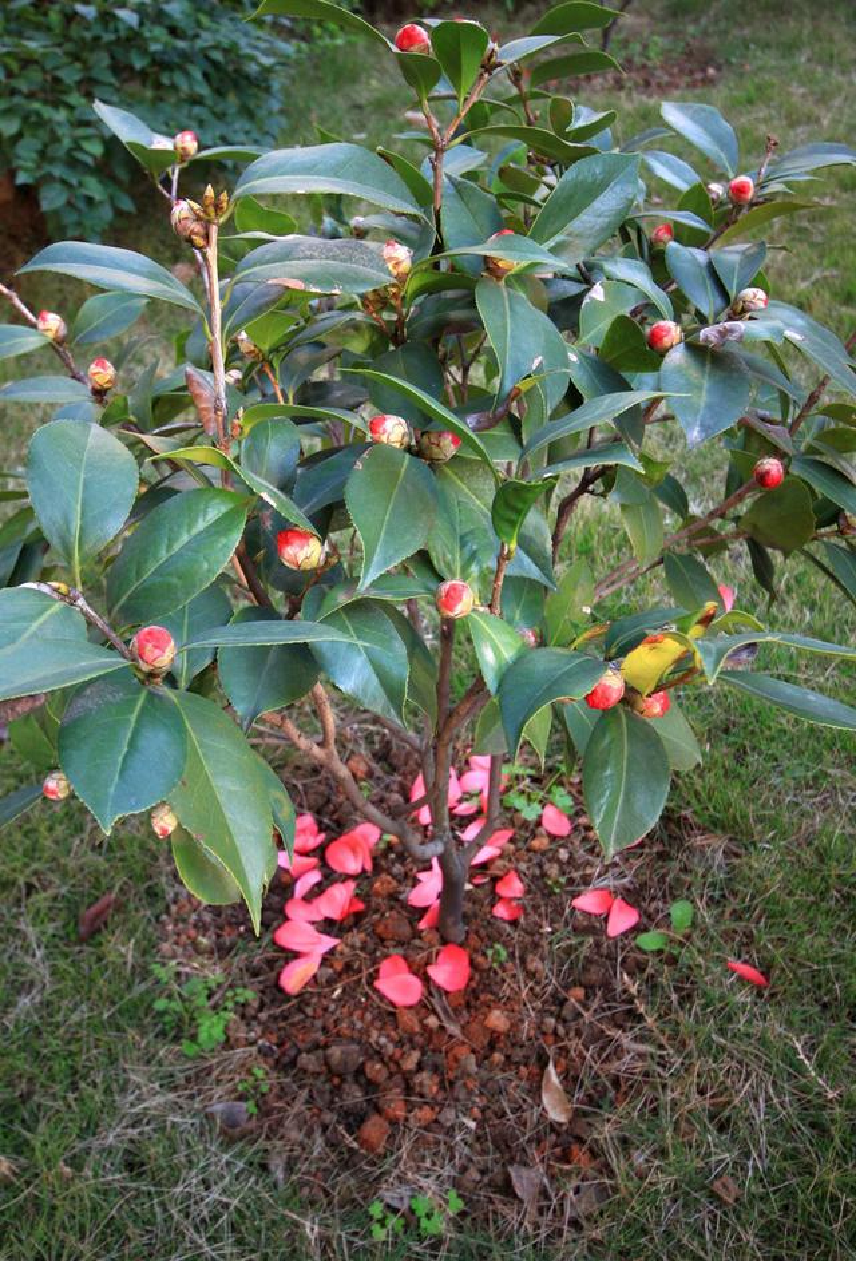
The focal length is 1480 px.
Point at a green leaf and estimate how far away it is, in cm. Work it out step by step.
Position in the image: (226, 798)
Endpoints: (189, 692), (258, 930)
Apparent size = √((258 - 189)² + (930 - 692)²) = 248 px
True size ≈ 10.7 cm
Distance from the camera = focal length · true size / apparent size = 1480 · 10.7 / 248 = 63.9 cm
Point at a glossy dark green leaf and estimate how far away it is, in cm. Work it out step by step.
Position in the image: (122, 748)
Endpoints: (109, 832), (125, 674)
Apparent size = √((125 - 109)² + (832 - 674)²) = 159 px
True size ≈ 6.5 cm
Distance from the camera = focal length · true size / apparent size = 1480 · 6.5 / 159 = 60.5 cm
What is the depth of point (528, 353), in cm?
70.8
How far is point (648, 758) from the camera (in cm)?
70.5
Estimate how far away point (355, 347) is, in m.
0.831
